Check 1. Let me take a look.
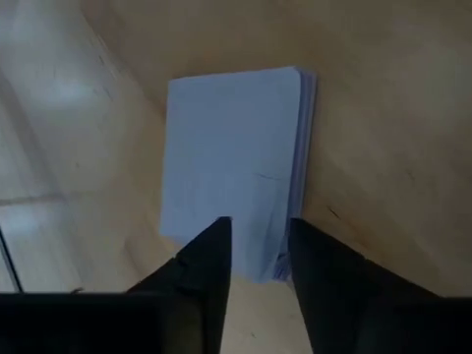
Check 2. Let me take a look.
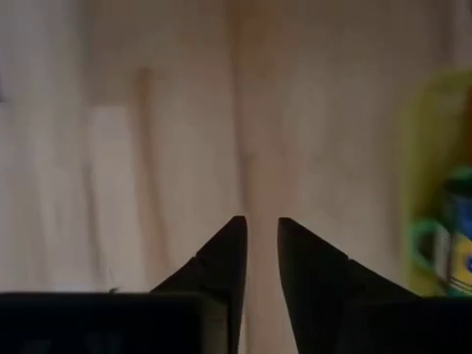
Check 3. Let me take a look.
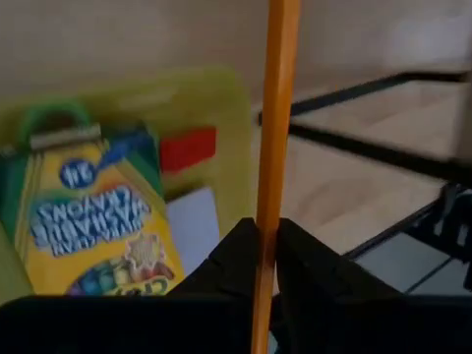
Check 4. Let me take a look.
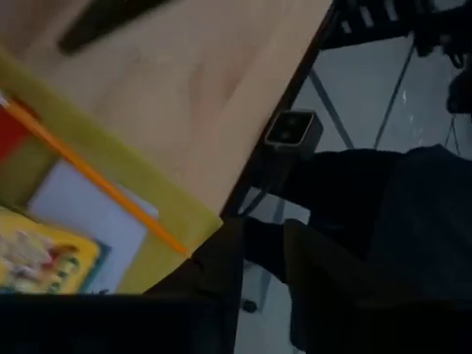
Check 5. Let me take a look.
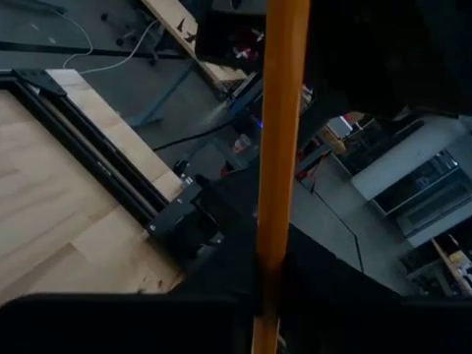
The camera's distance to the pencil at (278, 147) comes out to 7cm.
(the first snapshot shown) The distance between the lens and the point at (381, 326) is 5cm.
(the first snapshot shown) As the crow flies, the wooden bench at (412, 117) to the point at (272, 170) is 5cm.
